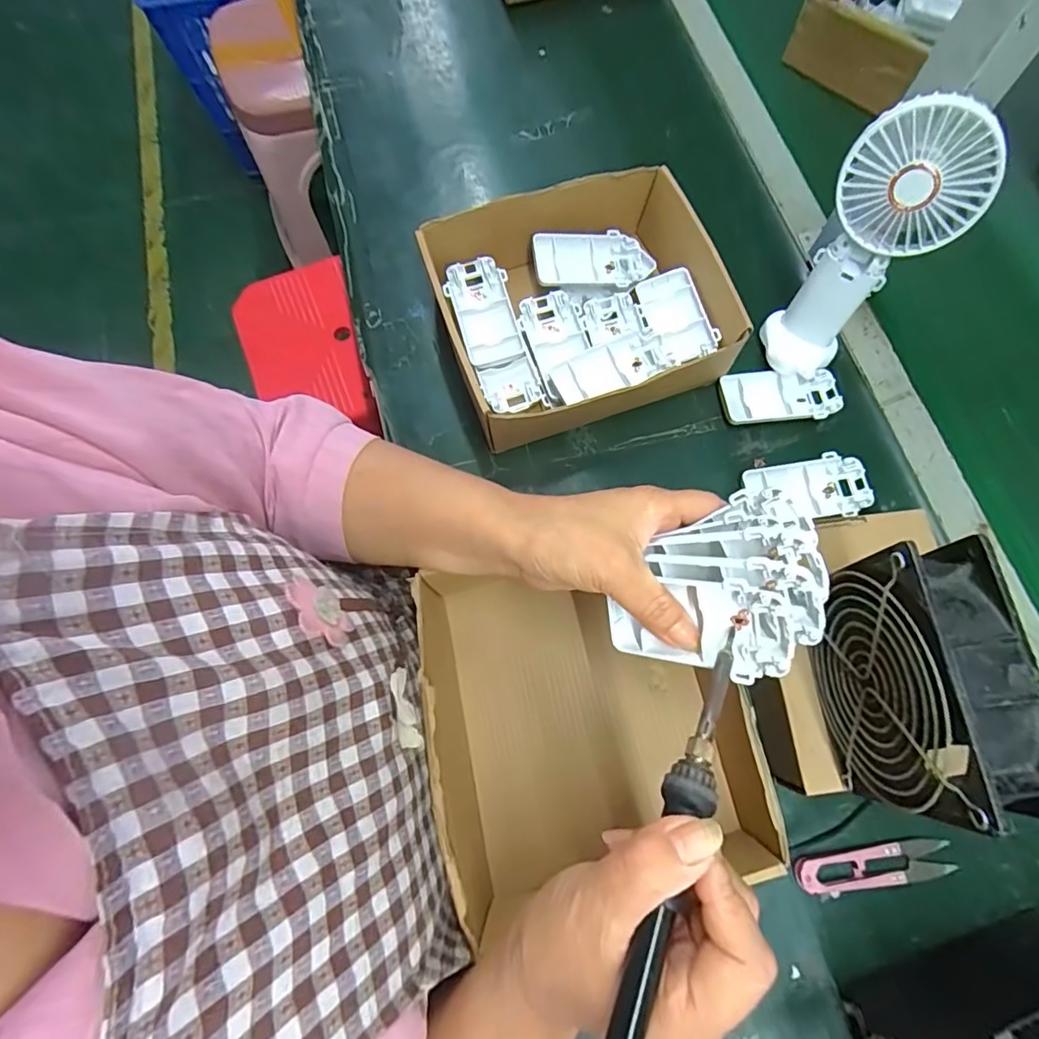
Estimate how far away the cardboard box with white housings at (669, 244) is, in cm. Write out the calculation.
Opposite edges: (451, 348), (722, 260)
True span: about 23.3 cm
Apparent span = sqrt((722 - 451)^2 + (348 - 260)^2) = 285 px
Focal length: about 550 px
Depth = focal length * true span / apparent span = 550 * 23.3 / 285 = 45.0 cm
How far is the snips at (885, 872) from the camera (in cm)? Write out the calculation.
Opposite edges: (793, 873), (948, 849)
True span: about 10.0 cm
Apparent span = sqrt((948 - 793)^2 + (873 - 849)^2) = 157 px
Depth = focal length * true span / apparent span = 550 * 10.0 / 157 = 35.0 cm
